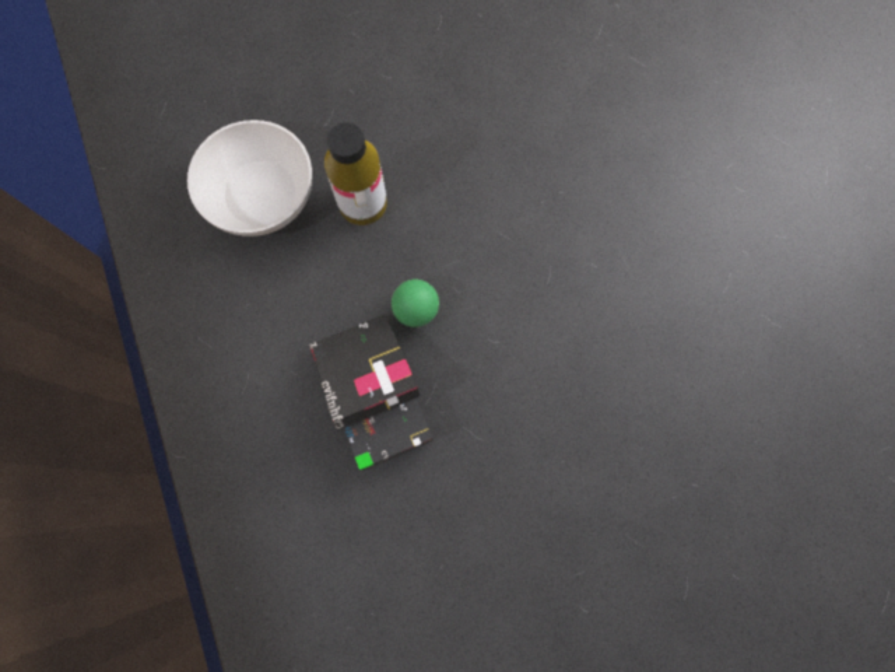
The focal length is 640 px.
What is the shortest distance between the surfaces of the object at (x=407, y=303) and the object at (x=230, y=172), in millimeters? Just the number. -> 115
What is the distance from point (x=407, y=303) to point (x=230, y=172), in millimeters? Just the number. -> 229
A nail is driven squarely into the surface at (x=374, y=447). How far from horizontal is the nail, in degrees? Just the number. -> 90
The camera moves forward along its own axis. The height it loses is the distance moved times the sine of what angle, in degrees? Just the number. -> 76
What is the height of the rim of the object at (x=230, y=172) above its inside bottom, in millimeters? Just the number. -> 34
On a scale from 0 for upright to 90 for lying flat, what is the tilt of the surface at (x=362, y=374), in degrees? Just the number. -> 64
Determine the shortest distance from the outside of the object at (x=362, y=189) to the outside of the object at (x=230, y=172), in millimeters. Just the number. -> 20
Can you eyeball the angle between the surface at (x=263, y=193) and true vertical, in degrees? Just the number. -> 90
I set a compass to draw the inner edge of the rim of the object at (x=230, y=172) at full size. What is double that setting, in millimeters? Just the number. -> 109
